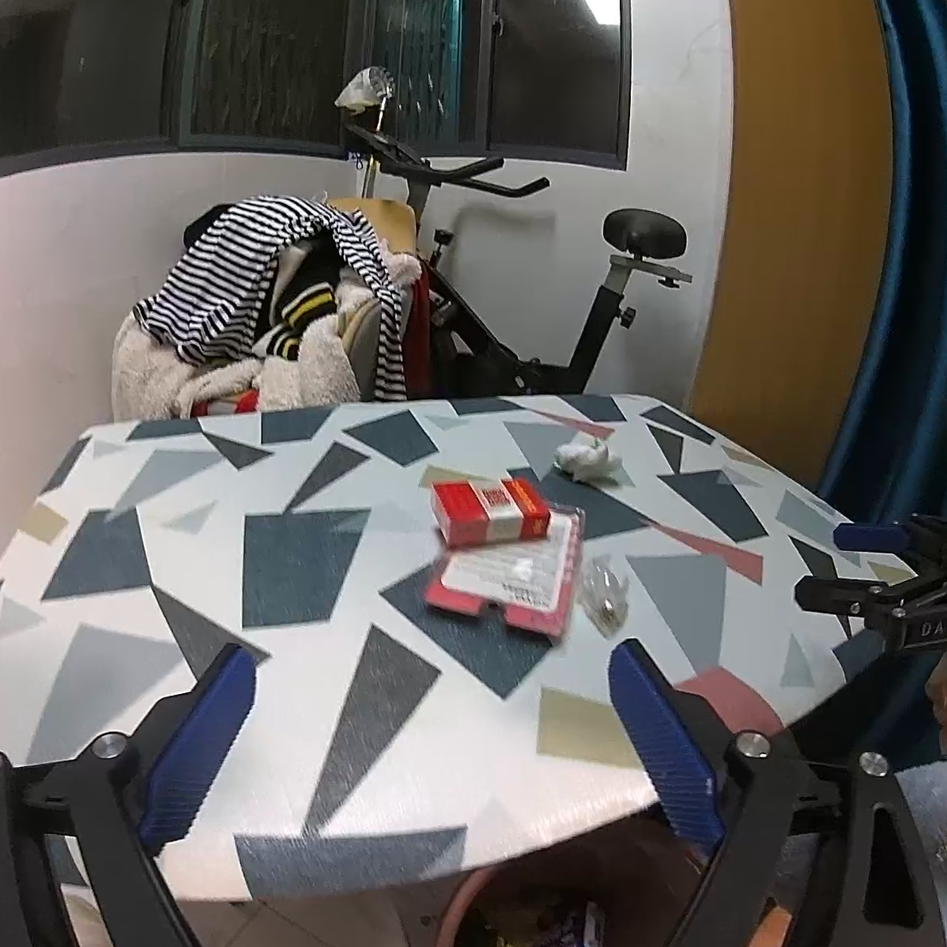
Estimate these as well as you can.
* **the red cigarette pack at (473,511) length:** 9.5 cm.
